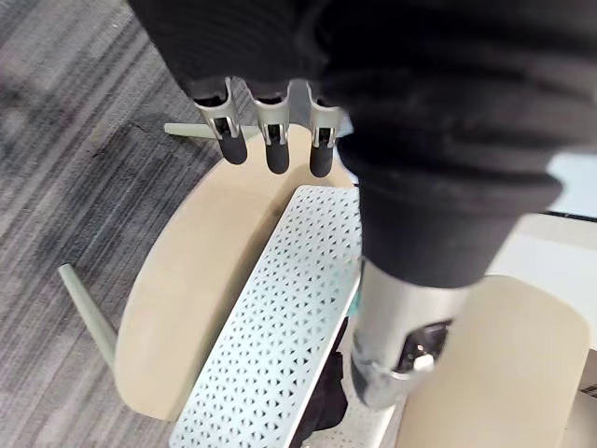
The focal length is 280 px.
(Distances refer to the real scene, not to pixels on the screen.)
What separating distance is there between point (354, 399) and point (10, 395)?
64.1cm

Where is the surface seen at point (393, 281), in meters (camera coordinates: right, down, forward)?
(0.022, 0.012, 0.068)

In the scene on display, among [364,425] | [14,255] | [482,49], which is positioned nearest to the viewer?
[482,49]

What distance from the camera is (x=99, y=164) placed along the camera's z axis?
548mm

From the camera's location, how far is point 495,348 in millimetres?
418

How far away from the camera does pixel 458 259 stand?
60 mm

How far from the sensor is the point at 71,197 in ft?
1.733

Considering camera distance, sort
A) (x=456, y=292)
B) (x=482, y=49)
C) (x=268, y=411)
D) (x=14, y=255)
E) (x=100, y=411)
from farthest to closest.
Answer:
(x=100, y=411), (x=14, y=255), (x=268, y=411), (x=456, y=292), (x=482, y=49)

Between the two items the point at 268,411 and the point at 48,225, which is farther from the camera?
the point at 48,225

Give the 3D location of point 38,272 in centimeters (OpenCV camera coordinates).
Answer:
(-49.2, 7.3, 51.9)

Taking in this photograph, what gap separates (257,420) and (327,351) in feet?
0.260

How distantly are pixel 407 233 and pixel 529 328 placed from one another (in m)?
0.483

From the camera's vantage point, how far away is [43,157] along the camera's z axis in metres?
0.493

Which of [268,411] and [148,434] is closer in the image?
[268,411]

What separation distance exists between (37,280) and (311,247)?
0.564 meters

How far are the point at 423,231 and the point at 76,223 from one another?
26.36 inches

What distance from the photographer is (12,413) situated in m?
0.523

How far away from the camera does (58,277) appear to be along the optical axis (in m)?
0.540

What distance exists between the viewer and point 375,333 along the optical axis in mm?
79

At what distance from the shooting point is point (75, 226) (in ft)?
1.774

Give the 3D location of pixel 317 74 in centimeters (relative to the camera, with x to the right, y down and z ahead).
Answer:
(0.3, -3.3, 5.9)

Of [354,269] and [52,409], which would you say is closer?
[354,269]
